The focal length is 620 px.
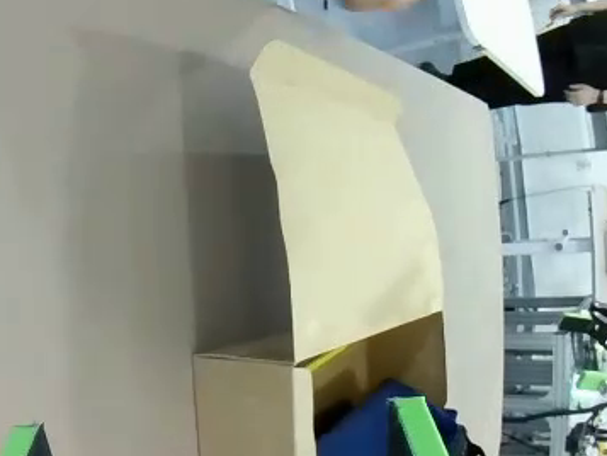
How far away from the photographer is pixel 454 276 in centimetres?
80.5

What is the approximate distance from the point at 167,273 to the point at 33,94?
0.473ft

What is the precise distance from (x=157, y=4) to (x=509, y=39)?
97.6 centimetres

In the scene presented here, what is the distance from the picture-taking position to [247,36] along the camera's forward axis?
476 mm

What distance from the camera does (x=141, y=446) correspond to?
1.192ft

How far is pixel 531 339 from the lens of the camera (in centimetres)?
265.5

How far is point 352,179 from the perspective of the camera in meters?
0.451

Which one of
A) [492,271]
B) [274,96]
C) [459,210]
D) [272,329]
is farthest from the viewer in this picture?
[492,271]

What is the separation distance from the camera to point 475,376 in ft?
2.857

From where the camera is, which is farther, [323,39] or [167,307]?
[323,39]

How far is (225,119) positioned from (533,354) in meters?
2.552

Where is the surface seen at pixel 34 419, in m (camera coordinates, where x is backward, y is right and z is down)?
(-0.301, -0.144, 0.104)

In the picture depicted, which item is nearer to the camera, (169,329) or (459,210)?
(169,329)

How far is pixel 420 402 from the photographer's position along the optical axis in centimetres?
15.0

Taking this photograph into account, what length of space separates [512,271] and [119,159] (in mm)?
3807

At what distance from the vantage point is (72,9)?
1.109ft

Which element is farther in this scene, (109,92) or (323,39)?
(323,39)

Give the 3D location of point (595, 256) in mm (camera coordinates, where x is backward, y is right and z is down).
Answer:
(-2137, 1099, 94)

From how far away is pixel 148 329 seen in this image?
0.374 meters

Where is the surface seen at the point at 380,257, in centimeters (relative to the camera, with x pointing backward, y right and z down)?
(-46.2, 5.8, 2.2)

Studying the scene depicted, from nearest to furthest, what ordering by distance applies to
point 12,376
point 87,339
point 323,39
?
1. point 12,376
2. point 87,339
3. point 323,39

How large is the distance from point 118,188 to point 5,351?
4.80 inches

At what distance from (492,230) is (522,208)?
2955mm
